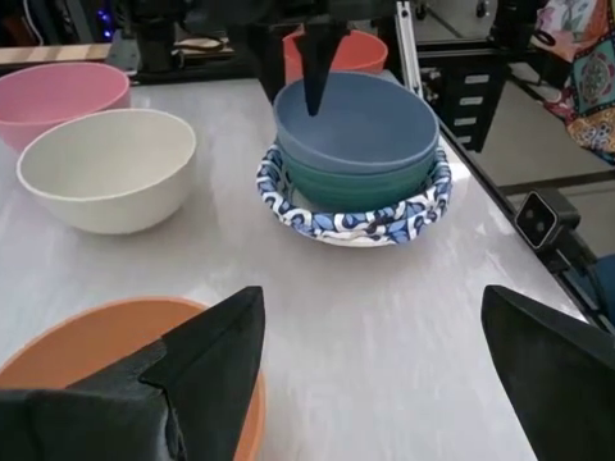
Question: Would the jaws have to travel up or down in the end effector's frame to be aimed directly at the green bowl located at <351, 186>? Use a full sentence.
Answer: In the gripper's frame, the vertical direction toward the green bowl located at <351, 186> is down.

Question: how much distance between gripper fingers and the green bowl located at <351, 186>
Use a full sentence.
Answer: The gap from the gripper tips to the green bowl located at <351, 186> is around 0.241 metres.

